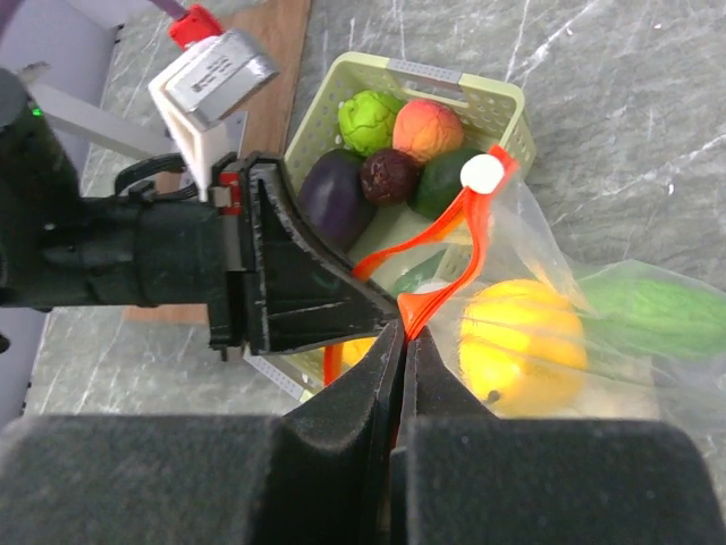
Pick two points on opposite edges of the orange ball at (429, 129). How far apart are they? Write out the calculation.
Actual size ≈ 5.3 cm
Edges: (415, 158), (442, 105)
Size in pixels = √((442 - 415)² + (158 - 105)²) = 59 px
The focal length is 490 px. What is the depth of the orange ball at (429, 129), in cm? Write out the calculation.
Depth = focal length × actual size / size in pixels = 490 × 5.3 / 59 = 44.0 cm
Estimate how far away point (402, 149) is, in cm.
44.4
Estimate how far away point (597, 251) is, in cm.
40.2
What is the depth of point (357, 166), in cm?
45.9
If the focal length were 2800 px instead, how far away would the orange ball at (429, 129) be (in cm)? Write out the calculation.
Depth = focal length × actual size / size in pixels = 2800 × 5.3 / 59 = 251.5 cm
